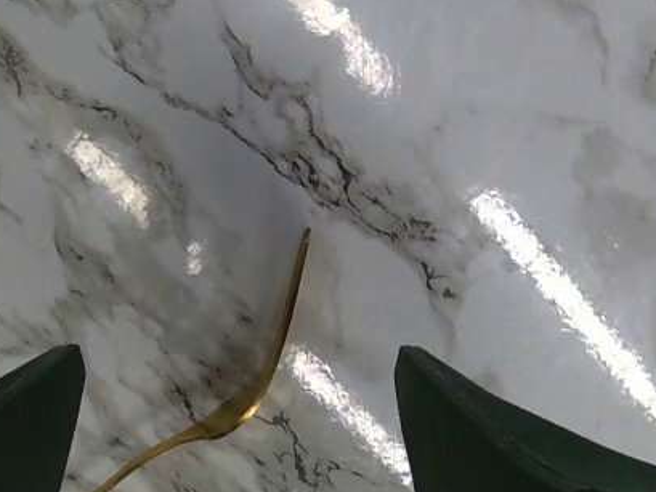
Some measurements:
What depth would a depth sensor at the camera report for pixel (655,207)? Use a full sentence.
Pixel (655,207) has a depth from the camera of 190mm.
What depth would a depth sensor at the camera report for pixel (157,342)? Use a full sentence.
Pixel (157,342) has a depth from the camera of 191mm.
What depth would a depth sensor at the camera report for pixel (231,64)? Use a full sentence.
Pixel (231,64) has a depth from the camera of 173mm.
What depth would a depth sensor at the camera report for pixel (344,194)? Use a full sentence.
Pixel (344,194) has a depth from the camera of 183mm.
